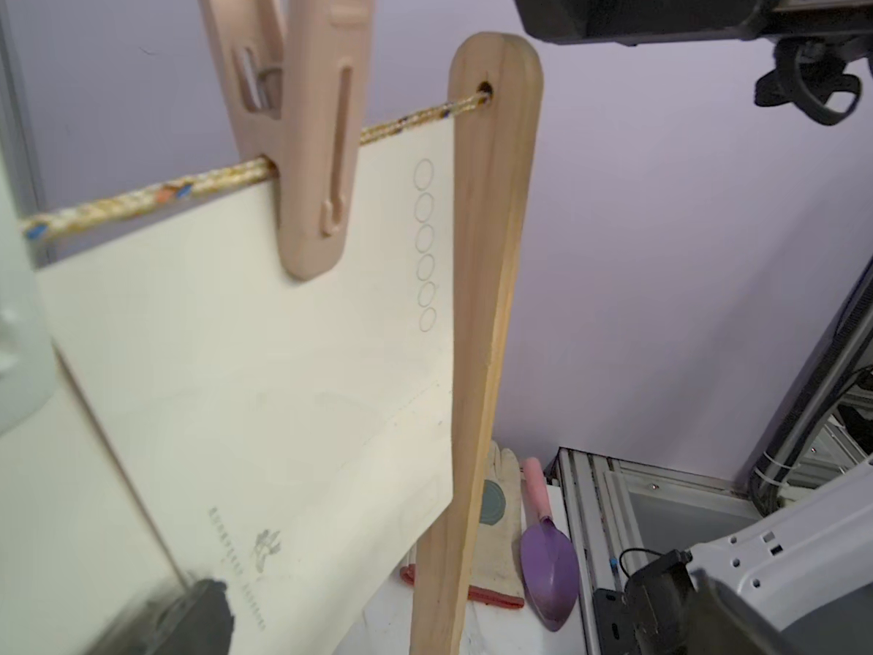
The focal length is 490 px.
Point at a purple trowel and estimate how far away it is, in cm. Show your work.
Pixel: (548, 549)
Edges: (529, 458), (560, 626)
Apparent span = √((560 − 529)² + (626 − 458)²) = 171 px
True span ≈ 19.7 cm
Depth = focal length × true span ÷ apparent span = 490 × 19.7 ÷ 171 = 56.5 cm
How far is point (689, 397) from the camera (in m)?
0.682
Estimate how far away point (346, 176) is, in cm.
9.5
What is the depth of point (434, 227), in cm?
14.0
